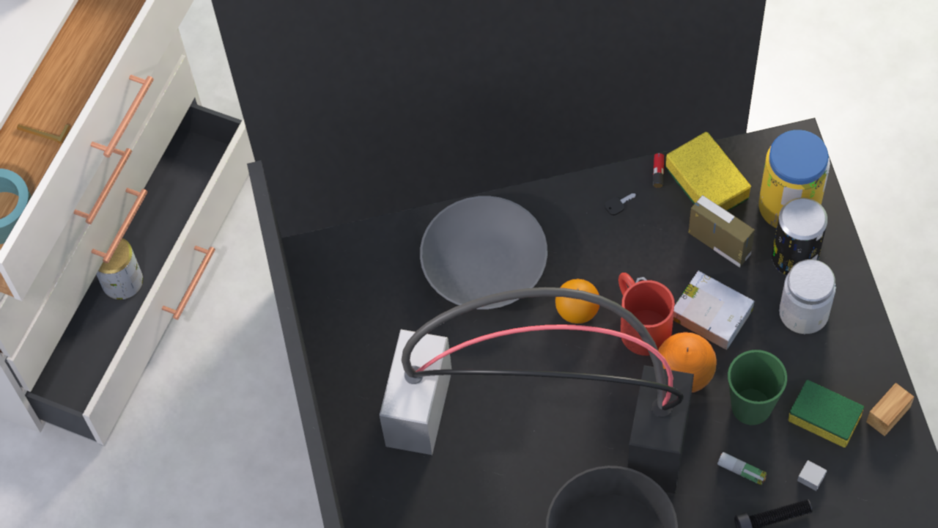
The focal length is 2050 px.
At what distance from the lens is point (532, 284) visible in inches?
113.13

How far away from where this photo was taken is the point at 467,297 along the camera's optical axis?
2.898 m

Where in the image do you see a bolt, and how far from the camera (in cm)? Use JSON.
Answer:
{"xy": [773, 515], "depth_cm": 271.9}

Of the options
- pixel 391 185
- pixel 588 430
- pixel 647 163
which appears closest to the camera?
pixel 588 430

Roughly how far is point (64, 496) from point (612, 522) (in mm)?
1163

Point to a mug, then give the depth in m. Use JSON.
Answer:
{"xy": [648, 310], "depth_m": 2.885}

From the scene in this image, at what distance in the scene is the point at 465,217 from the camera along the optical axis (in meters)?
2.949

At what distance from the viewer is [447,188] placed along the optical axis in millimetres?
3487

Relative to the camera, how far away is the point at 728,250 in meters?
2.898

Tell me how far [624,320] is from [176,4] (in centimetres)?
92.1

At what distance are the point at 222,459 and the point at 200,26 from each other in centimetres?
89.5

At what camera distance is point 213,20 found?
3935 millimetres

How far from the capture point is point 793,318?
2.828 meters

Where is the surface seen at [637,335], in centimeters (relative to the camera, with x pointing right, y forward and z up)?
(23.0, 280.8, -9.8)

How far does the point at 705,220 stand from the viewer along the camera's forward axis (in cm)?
287.5

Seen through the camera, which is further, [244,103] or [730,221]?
[244,103]

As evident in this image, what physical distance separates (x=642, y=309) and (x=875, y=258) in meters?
0.900

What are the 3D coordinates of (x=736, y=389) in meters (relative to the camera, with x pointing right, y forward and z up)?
(0.365, 2.802, -0.171)

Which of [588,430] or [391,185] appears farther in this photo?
[391,185]
